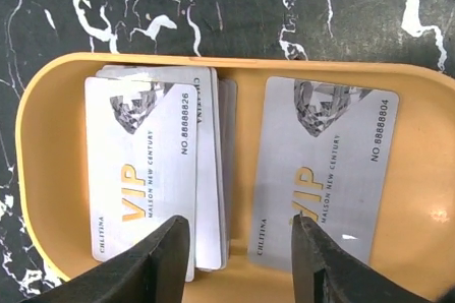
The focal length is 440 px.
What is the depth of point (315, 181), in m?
0.186
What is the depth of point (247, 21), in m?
0.187
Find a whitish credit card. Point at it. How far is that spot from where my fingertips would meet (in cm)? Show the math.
Where the fingertips would meet: pixel (236, 225), depth: about 14.9 cm
Whitish credit card: pixel (327, 120), depth: about 17.9 cm
Ahead = object depth - fingertip depth = 17.9 - 14.9 = 3.0 cm
Right of the fingertips: about 3.5 cm
Down from the fingertips: about -3.9 cm
Straight-line distance = sqrt(ahead^2 + right^2 + down^2) = sqrt(3.0^2 + 3.5^2 + (-3.9)^2) = 6.0 cm
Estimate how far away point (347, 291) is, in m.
0.081
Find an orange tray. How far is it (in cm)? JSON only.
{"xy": [441, 239], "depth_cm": 17.5}
